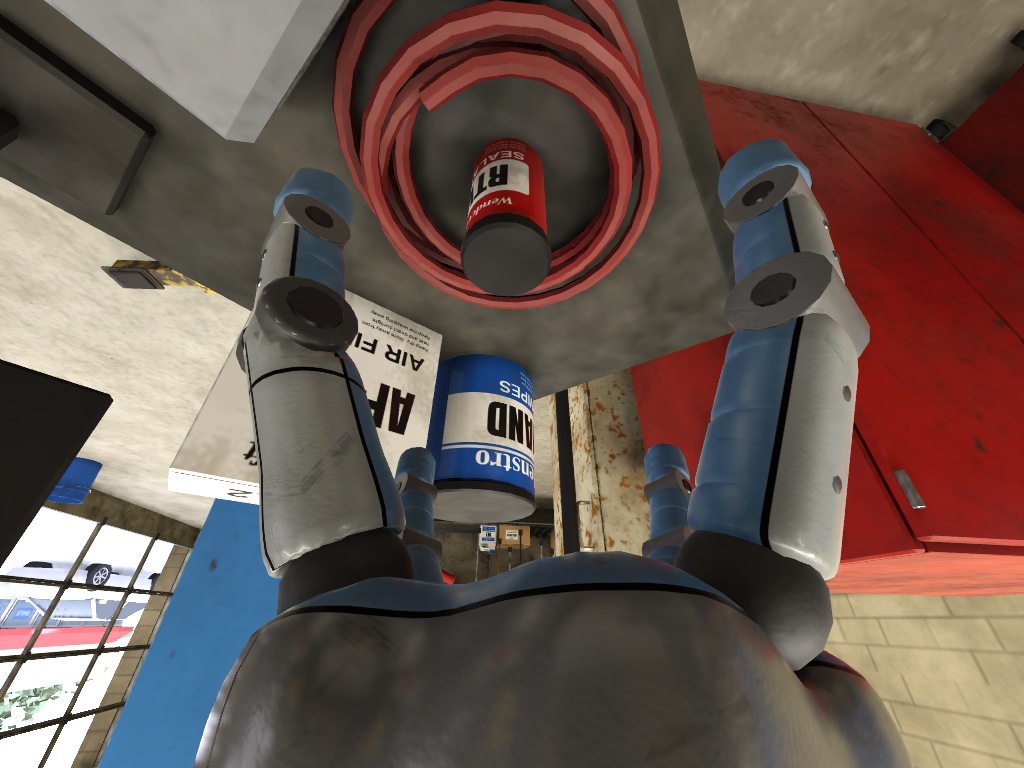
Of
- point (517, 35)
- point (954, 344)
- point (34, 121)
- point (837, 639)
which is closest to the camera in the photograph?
point (517, 35)

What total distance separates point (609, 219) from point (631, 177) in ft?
0.100

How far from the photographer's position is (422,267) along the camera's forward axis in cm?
30.3

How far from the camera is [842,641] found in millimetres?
3580

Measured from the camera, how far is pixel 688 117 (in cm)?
24.9

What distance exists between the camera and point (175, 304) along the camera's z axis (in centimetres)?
181.3

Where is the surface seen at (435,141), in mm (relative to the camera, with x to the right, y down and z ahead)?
(-53, -166, 256)

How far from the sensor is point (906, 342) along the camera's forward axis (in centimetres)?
53.7

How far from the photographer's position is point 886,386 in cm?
48.2

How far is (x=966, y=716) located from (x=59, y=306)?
6.231 meters

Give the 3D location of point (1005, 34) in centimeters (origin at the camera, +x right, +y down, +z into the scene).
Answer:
(125.4, -88.8, 94.9)

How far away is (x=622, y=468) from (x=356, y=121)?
102.6 cm

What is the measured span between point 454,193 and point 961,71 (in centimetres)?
161.7

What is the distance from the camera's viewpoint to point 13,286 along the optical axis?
68.03 inches

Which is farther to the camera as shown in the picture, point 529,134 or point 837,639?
point 837,639

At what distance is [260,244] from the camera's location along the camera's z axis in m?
0.329

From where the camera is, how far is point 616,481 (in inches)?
41.65

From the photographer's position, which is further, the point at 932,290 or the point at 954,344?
the point at 932,290

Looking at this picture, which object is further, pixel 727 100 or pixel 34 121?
pixel 727 100

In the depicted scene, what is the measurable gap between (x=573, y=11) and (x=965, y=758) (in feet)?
16.375

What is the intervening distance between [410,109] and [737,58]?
1.244m

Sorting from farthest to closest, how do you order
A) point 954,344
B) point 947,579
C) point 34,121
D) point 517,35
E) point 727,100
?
point 727,100 → point 947,579 → point 954,344 → point 34,121 → point 517,35

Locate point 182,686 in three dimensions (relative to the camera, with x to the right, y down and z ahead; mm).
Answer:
(-548, 503, 621)
